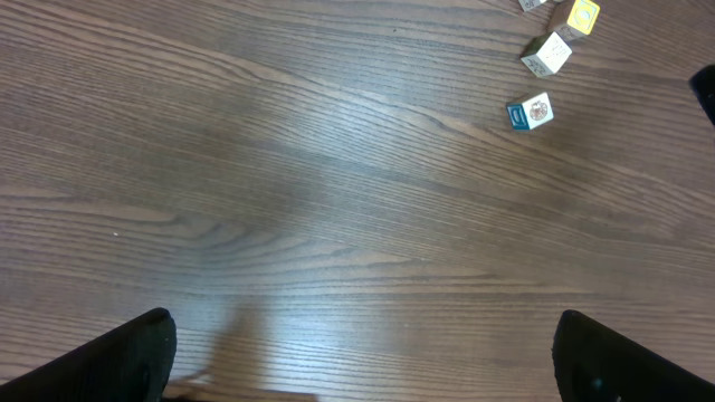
Which sideways direction is toward the pale wooden cube at (572,24) for the gripper, left or right?
Answer:
Right
Image-space vertical direction needed to move the block at (530,111) onto the pale wooden cube at (572,24): up or down?
Answer:
Up
If the gripper moves right, does it get farther from the block at (530,111)?
Answer:
No
Along the gripper's pointing axis, does a displacement of 520 mm leave the fingertips short of the plane level with the block at (530,111)?
Answer:
No
